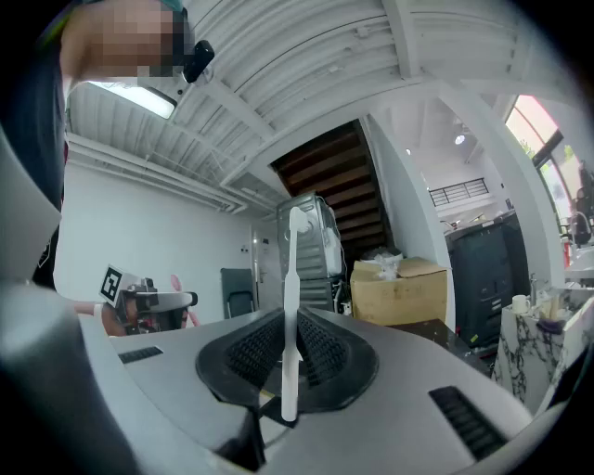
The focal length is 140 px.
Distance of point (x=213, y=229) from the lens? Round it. Close to 2.3 metres.
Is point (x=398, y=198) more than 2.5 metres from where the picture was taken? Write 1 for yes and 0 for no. 0
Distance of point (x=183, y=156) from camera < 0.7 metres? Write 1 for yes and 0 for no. 0
